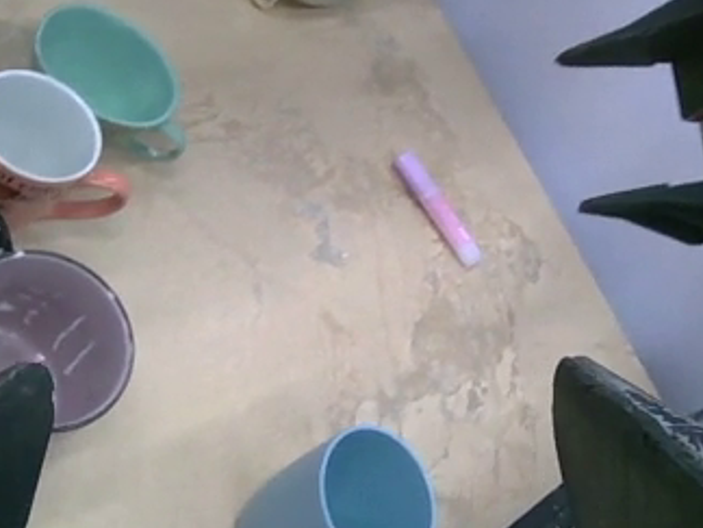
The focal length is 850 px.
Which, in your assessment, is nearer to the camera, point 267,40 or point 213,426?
point 213,426

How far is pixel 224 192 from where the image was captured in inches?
24.44

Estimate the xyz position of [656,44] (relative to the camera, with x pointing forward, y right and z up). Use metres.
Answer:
(0.479, 0.175, 0.126)

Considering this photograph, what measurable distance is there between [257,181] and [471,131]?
1.034 ft

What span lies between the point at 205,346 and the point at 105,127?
153 mm

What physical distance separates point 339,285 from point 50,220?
226 mm

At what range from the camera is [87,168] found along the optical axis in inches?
17.47

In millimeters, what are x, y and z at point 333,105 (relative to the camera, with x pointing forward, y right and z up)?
(752, -17, 142)

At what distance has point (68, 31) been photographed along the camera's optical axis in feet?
1.742

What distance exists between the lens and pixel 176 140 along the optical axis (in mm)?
549

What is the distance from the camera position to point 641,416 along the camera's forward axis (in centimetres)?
11.2

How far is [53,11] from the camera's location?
51.1 cm

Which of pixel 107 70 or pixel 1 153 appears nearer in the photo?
pixel 1 153

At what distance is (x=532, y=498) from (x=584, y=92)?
452 mm

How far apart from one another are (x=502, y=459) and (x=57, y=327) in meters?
0.388

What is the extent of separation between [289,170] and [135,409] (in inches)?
9.91

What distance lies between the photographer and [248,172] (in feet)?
2.119

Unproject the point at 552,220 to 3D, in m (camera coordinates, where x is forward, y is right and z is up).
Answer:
(0.907, 0.215, 0.047)

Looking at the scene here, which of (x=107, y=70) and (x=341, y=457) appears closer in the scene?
(x=341, y=457)

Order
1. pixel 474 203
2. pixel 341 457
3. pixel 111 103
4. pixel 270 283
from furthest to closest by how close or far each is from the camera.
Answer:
pixel 474 203 → pixel 270 283 → pixel 111 103 → pixel 341 457

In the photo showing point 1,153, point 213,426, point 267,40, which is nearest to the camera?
point 1,153

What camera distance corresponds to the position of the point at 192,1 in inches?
27.26

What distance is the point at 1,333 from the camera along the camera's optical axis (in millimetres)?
449
